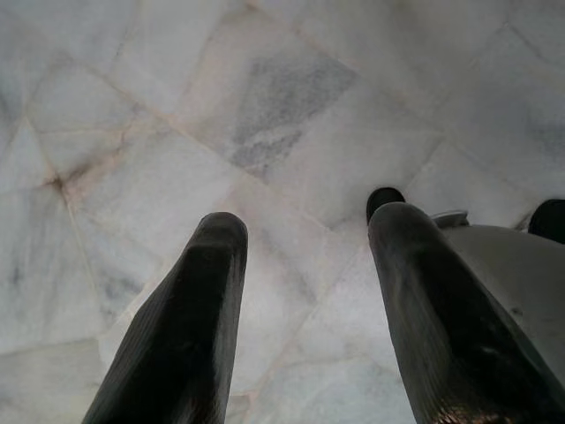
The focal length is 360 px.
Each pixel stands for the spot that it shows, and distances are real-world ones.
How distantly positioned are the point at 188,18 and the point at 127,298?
0.534m

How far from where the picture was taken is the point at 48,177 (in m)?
0.694

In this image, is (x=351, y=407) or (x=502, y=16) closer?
(x=502, y=16)

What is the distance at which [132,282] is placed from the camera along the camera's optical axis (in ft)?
2.278

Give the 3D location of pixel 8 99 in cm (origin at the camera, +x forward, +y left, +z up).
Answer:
(69.1, 53.7, 21.6)

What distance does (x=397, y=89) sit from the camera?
0.602 meters

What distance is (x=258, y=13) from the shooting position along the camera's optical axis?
618 mm

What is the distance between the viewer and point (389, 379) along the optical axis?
0.647 metres

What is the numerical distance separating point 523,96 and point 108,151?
736 millimetres

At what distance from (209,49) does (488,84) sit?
47.8 centimetres

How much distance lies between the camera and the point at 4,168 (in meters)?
0.704

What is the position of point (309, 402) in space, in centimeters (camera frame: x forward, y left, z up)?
(66.9, -4.6, -36.0)

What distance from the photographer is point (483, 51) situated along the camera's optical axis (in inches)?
22.98

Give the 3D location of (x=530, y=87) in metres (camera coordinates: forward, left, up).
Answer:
(0.581, -0.402, 0.203)

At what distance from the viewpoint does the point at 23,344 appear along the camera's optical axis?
738mm

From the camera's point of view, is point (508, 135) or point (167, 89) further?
point (167, 89)

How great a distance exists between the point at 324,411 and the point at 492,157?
0.544 meters

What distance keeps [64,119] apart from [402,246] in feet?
2.520

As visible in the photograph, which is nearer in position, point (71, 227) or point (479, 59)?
point (479, 59)

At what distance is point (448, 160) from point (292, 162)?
0.264 meters

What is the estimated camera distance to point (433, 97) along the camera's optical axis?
0.597 metres
